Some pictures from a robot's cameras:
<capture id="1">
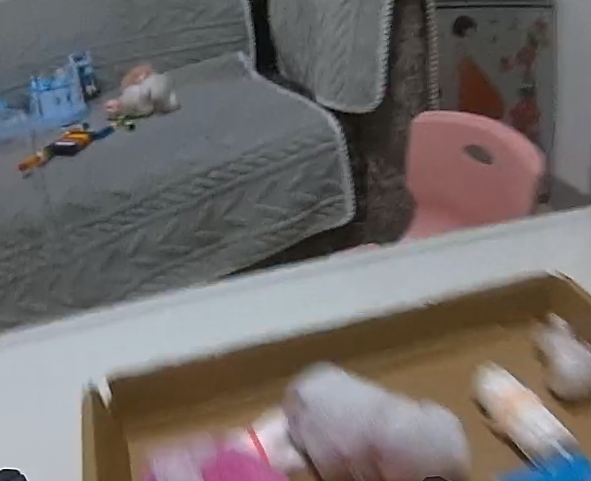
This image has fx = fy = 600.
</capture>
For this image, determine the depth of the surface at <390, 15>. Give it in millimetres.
1027

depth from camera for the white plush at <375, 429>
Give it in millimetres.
273

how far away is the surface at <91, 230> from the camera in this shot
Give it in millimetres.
1029

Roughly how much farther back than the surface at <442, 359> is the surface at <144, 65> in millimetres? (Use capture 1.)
1040

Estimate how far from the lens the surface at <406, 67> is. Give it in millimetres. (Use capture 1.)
1115

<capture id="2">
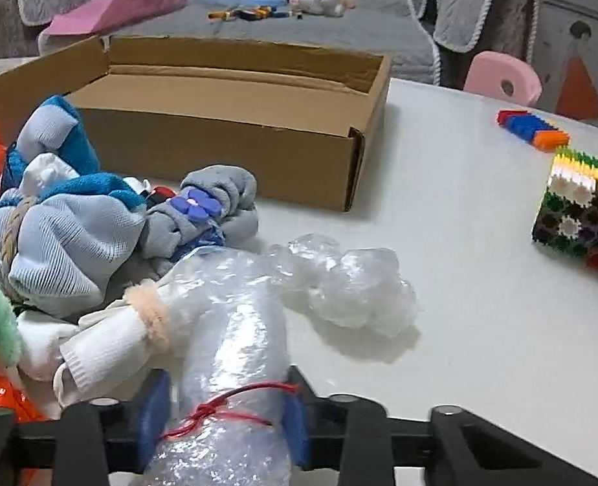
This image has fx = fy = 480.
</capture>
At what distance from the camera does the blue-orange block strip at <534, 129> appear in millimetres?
402

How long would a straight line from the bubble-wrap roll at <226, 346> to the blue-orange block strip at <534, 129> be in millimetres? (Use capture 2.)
389

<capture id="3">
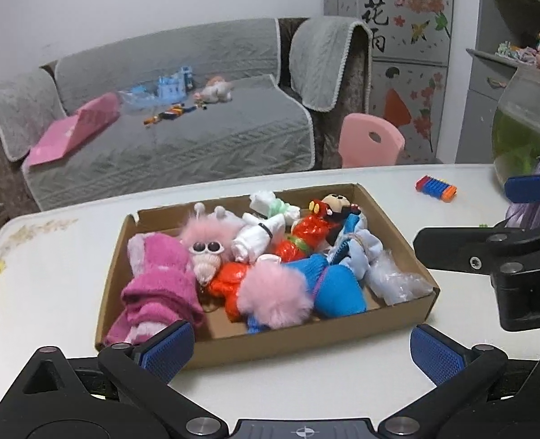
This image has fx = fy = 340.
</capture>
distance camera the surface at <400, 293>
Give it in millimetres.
295

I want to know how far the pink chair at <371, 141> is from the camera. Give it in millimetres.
890

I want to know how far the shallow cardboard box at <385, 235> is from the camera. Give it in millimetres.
380

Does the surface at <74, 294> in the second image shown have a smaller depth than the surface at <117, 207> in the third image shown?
yes

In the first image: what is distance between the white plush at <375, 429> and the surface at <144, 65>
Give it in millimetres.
1328

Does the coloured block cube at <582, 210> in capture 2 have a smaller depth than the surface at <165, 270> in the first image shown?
yes

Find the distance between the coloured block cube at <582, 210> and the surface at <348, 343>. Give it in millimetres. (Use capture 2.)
161

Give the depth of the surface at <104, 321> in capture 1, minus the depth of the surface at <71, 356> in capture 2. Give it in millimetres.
338

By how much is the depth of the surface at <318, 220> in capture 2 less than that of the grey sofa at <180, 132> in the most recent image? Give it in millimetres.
862

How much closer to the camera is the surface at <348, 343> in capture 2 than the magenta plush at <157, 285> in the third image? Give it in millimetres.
78

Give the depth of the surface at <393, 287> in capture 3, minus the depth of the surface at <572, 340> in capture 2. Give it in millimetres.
99

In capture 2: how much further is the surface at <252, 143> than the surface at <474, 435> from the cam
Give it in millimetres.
183

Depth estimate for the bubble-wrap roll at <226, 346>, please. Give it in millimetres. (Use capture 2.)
126

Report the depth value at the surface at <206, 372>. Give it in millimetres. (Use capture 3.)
283

